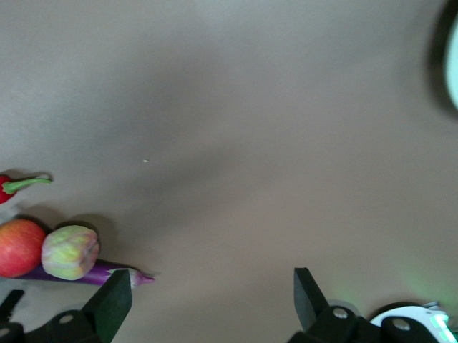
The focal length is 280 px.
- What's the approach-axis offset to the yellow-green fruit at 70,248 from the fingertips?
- About 209 millimeters along the axis.
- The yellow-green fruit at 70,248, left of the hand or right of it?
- My answer: left.
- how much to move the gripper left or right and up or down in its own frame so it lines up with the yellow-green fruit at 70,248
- Move 207 millimeters left and 69 millimeters down.
